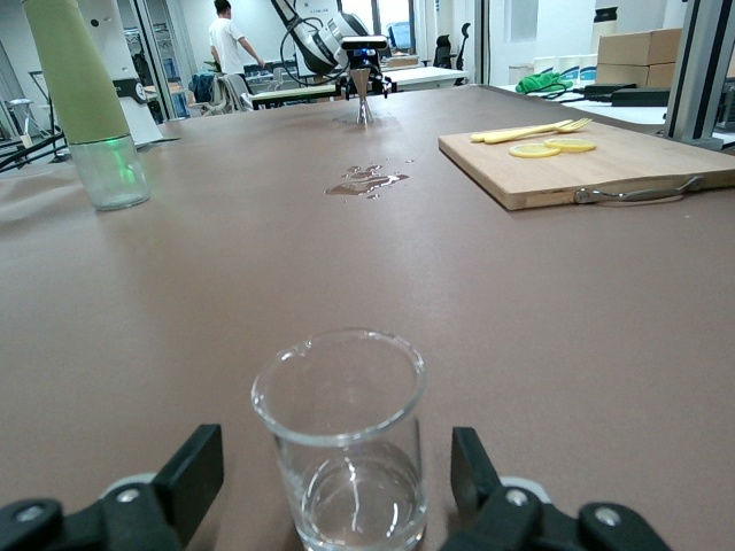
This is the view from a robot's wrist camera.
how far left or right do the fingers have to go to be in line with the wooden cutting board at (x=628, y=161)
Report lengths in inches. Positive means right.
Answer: 11.0
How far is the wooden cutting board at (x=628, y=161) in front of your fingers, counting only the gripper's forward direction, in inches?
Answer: 12.0
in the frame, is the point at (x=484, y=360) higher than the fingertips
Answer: yes
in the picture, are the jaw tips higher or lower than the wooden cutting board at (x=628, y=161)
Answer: lower
